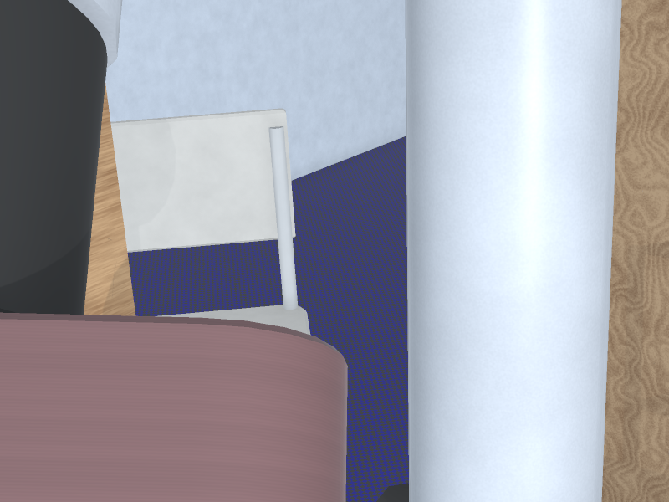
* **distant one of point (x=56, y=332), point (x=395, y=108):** Point (x=395, y=108).
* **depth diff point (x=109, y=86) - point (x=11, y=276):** 3767mm.
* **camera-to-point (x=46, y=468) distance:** 166mm.
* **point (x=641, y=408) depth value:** 1631mm.
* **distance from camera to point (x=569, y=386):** 344mm.
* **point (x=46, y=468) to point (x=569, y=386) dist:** 208mm.
